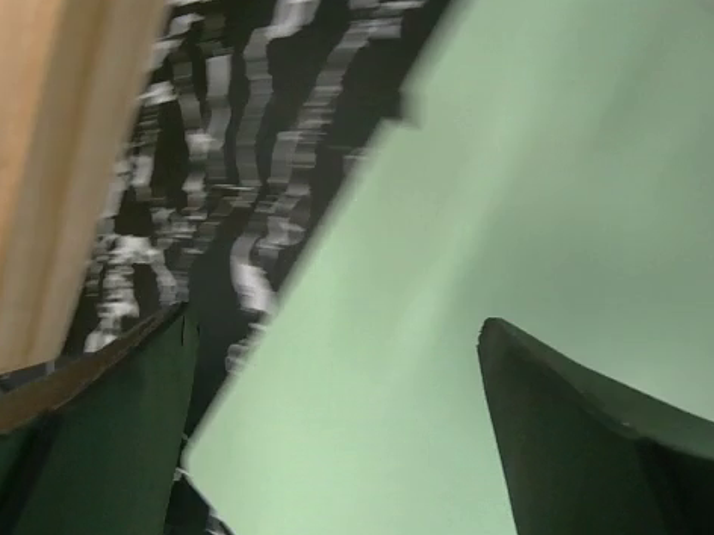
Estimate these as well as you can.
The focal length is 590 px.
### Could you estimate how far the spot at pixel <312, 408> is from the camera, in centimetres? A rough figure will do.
Roughly 25 centimetres from the viewpoint.

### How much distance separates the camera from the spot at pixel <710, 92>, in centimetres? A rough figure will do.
It's about 16 centimetres away.

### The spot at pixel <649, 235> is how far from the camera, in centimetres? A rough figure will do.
The depth is 17 centimetres.

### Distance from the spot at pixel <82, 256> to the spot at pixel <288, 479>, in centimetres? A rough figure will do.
Looks like 16 centimetres.

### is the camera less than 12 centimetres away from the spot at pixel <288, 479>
no

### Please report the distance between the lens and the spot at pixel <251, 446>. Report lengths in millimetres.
It's about 268 millimetres away.

